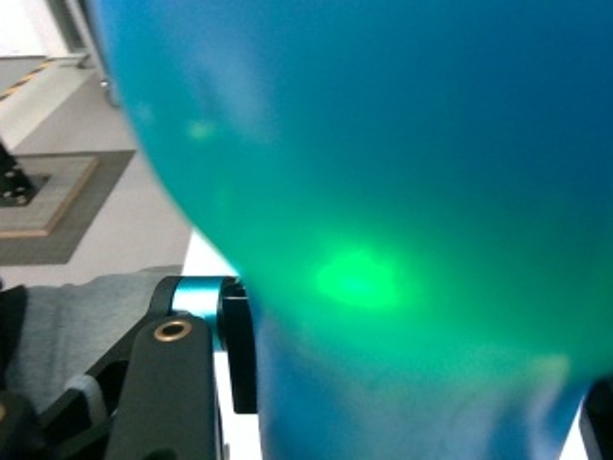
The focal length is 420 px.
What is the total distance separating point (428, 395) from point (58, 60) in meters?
2.799

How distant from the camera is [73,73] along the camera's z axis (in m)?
2.216

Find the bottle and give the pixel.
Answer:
(468, 173)

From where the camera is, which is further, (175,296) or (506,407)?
(175,296)

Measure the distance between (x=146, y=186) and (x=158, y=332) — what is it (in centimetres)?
151.6

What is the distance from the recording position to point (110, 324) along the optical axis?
0.332m

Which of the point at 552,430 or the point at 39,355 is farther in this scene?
the point at 39,355

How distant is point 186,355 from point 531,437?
0.192 feet

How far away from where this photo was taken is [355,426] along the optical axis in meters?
0.069

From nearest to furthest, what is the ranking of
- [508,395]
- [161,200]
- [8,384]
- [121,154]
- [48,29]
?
[508,395]
[8,384]
[161,200]
[121,154]
[48,29]

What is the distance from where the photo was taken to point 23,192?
4.748 feet

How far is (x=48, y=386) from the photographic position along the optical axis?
301 mm

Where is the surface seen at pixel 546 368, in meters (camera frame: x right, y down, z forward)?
(0.035, 0.020, 0.058)

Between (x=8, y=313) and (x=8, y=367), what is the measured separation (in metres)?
0.046

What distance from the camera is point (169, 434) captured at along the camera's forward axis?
0.173 ft

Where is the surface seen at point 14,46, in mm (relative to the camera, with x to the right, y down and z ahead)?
(-1623, -1022, 2430)

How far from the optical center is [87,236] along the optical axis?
1297mm

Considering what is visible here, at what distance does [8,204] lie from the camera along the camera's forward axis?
1.413 meters
